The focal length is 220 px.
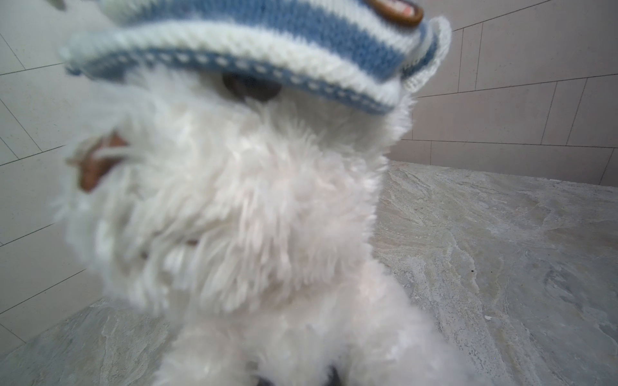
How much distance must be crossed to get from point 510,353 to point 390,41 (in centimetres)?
34.3

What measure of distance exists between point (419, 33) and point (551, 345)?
1.166ft

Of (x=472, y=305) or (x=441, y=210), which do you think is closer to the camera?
(x=472, y=305)

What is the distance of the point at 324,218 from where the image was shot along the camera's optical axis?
2.64 inches

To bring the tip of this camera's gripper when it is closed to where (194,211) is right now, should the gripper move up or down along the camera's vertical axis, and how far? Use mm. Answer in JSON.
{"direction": "up", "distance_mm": 49}

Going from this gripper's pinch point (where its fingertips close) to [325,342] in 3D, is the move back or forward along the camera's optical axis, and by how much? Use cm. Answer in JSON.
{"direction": "back", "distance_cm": 2.9}

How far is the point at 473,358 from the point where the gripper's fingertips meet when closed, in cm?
27.9

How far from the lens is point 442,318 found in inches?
11.45

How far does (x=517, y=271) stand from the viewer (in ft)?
1.036

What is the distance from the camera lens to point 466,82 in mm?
545

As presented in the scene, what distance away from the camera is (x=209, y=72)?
56mm

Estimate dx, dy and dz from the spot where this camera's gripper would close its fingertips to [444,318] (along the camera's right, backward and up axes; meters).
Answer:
(0.198, -0.196, -0.092)

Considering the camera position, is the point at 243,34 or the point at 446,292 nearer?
the point at 243,34

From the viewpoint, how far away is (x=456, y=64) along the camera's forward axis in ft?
1.789

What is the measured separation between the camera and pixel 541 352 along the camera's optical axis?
0.237 m

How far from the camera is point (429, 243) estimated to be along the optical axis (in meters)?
0.403

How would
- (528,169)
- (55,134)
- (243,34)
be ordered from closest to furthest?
(243,34) < (55,134) < (528,169)

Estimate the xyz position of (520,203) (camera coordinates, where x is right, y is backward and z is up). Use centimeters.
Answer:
(43.8, -42.3, 0.4)

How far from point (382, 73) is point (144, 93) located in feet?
0.213

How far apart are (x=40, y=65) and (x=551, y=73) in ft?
3.343

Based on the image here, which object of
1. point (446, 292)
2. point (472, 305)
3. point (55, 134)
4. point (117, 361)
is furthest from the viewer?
point (55, 134)

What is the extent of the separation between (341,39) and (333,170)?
34mm

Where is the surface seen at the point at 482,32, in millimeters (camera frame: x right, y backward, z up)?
(415, -488, 366)

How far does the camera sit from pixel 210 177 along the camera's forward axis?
0.163 feet

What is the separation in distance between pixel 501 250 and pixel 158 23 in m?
0.484

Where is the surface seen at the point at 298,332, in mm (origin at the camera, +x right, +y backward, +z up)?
(0, -62, -34)

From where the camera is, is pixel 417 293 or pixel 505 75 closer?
pixel 417 293
